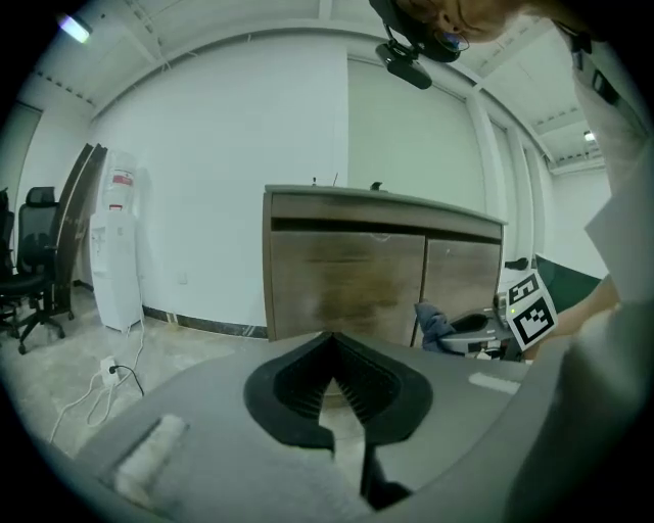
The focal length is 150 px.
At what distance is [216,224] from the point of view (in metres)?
0.759

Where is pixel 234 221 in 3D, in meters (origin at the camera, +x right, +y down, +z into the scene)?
(-0.526, -0.208, 0.769)

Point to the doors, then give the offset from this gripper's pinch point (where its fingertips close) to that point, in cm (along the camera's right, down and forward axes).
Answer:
[346, 281], offset (3.1, -0.4, 21.9)

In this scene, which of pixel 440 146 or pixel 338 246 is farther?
pixel 440 146

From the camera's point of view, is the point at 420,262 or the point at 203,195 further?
the point at 203,195

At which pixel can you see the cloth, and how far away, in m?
(433, 325), 0.220 m

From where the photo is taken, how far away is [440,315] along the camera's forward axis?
22.5 cm

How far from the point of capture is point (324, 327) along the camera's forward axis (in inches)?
13.22

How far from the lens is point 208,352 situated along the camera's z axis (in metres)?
0.662

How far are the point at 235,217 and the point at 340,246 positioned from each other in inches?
28.89

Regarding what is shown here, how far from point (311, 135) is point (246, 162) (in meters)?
0.401

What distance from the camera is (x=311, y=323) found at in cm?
33.1

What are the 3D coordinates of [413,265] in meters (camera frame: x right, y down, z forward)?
(0.202, 0.016, 0.342)

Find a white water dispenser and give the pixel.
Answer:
[114, 244]

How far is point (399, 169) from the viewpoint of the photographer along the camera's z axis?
101.5cm

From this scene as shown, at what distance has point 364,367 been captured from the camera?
7.2cm

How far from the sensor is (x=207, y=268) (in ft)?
2.581

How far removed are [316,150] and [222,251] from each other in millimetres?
787

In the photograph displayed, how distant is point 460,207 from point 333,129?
83.6cm

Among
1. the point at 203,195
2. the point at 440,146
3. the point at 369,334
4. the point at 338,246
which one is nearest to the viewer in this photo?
the point at 338,246
